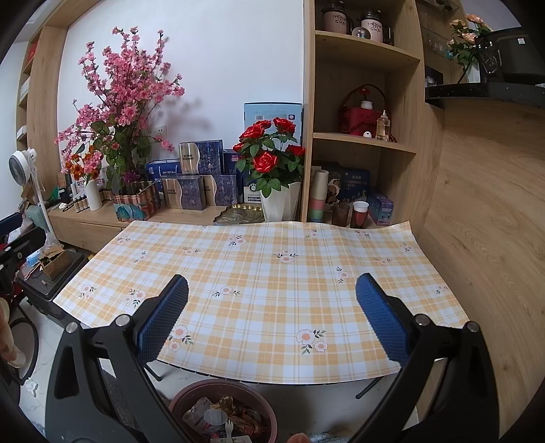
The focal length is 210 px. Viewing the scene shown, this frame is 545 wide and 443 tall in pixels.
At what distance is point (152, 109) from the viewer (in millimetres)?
981

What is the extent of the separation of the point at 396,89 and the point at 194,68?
3.367 ft

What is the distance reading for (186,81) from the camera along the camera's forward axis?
2.972 feet

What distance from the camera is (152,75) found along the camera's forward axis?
865 mm

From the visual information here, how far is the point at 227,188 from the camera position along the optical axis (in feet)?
3.249

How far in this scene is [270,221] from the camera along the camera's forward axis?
843mm

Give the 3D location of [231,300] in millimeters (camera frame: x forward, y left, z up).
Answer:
(470, 98, -197)

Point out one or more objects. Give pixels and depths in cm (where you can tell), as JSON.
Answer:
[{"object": "tablecloth", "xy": [273, 273], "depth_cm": 56.8}, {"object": "wood wall", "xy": [494, 239]}, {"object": "bin", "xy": [181, 395]}]

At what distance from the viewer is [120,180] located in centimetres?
100.1

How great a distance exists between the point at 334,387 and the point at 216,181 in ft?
3.504

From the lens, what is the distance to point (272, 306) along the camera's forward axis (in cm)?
45.8

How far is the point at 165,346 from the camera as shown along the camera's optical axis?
0.330m

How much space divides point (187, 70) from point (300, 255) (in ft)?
3.621

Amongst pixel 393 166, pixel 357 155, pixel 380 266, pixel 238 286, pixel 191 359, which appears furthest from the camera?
pixel 357 155

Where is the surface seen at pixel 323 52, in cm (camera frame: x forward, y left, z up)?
(65.1, -21.0, 68.7)

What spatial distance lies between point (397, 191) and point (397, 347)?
89.9 centimetres

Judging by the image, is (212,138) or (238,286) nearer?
(238,286)

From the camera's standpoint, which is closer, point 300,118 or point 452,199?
point 452,199
